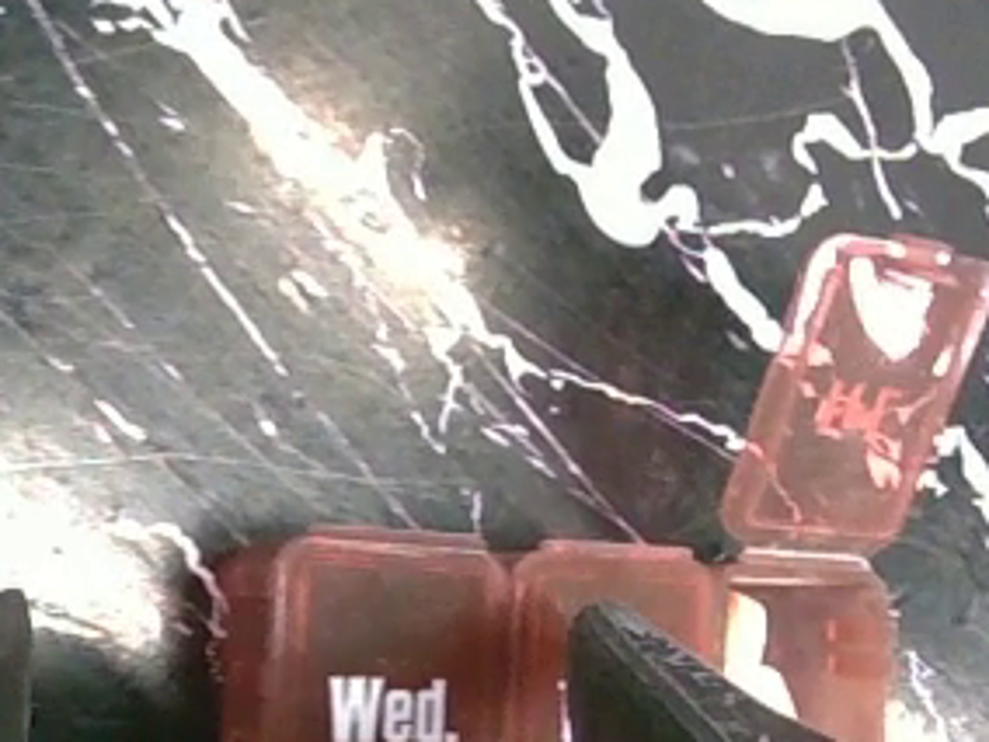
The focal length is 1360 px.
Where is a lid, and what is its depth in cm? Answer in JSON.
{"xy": [889, 311], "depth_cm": 16.0}
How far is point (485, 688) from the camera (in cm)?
14.9
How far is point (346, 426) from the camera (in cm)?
17.0
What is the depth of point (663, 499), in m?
0.19
